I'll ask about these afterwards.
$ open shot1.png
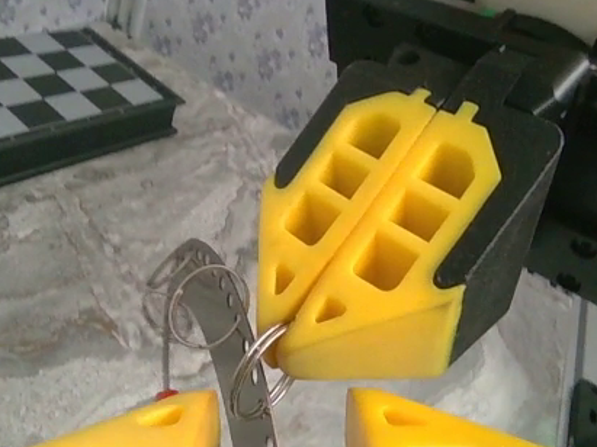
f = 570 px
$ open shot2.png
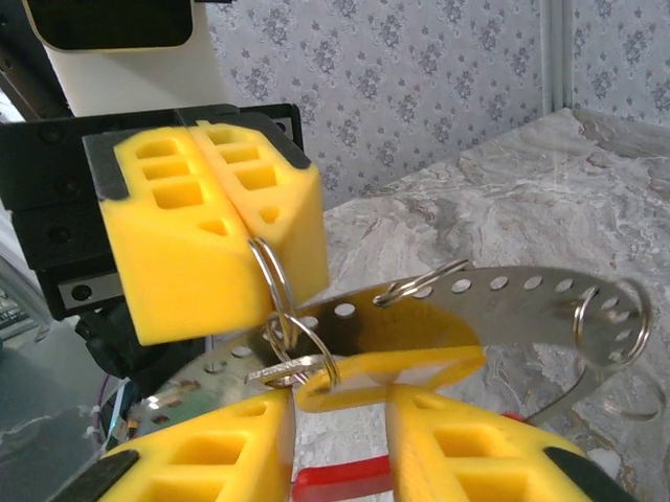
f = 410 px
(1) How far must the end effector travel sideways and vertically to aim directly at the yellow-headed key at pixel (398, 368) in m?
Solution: 0.012m to the right, then 0.013m up
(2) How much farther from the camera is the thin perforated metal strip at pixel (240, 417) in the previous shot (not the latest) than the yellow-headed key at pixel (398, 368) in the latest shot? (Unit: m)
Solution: 0.036m
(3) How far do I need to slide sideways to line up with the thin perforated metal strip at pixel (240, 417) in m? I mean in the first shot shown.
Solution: 0.009m to the left
